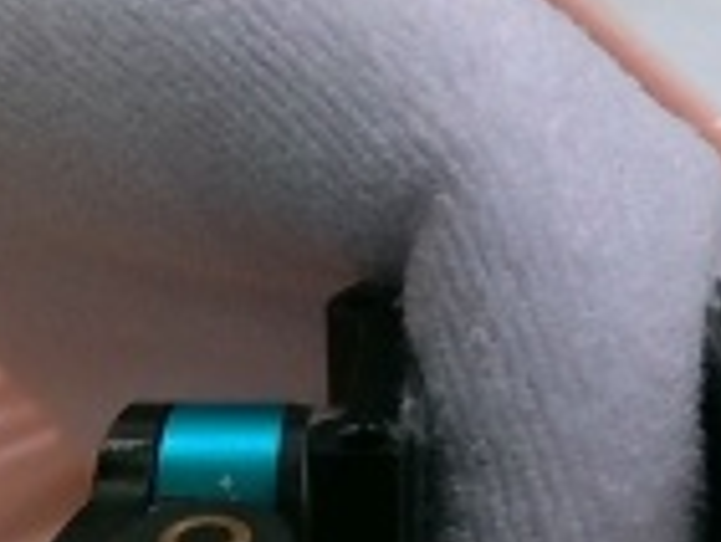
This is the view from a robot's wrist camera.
the point at x=63, y=104 range from camera = 0.095 m
camera range to the white towel near x=227, y=84 = 0.090 m
the point at x=89, y=340 depth from viewpoint = 0.126 m
